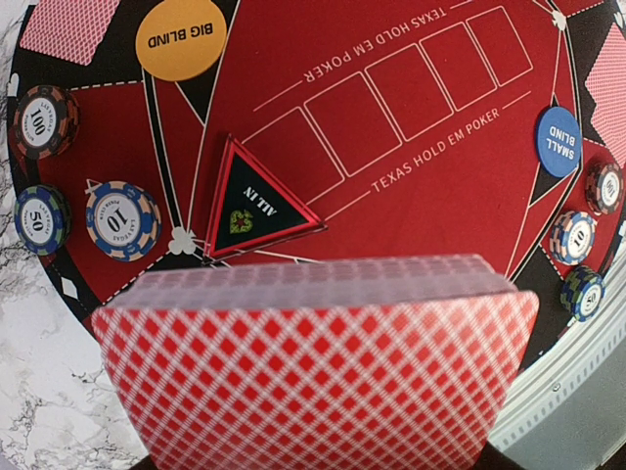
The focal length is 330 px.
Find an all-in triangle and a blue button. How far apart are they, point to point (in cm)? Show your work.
All-in triangle: at (257, 212), depth: about 16.5 cm
Blue button: at (559, 136), depth: about 17.6 cm
Difference in the image plane: about 20.3 cm
Depth difference = 17.6 - 16.5 = 1.1 cm
Total distance = sqrt(difference in the image plane^2 + depth difference^2) = sqrt(20.3^2 + 1.1^2) = 20.3 cm
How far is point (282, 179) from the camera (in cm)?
16.7
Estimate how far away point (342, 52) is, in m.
0.152
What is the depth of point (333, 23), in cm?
14.6
